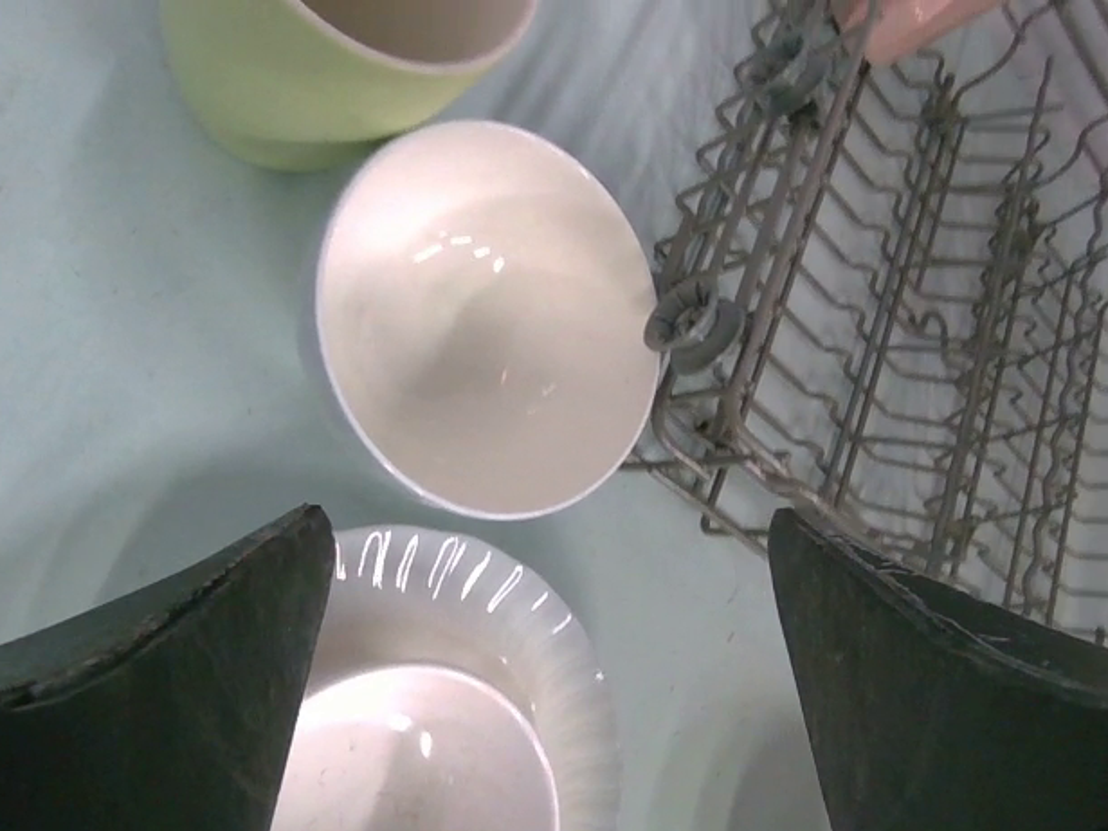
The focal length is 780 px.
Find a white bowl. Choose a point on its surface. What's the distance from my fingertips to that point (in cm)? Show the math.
Where the fingertips would meet: at (542, 527), depth ≈ 14.9 cm
White bowl: at (483, 271), depth ≈ 28.1 cm
Ahead = object depth − fingertip depth = 28.1 − 14.9 = 13.2 cm
Right of the fingertips ≈ -2.3 cm
Down from the fingertips ≈ -7.7 cm
Straight-line distance = √(ahead² + right² + down²) = √(13.2² + (-2.3)² + (-7.7)²) = 15.5 cm
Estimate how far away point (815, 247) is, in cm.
42.0
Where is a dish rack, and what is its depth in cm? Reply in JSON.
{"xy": [950, 328], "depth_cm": 49.9}
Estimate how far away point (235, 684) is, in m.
0.106
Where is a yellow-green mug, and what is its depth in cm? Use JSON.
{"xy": [312, 76], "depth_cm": 17.6}
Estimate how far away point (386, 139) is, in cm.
21.6
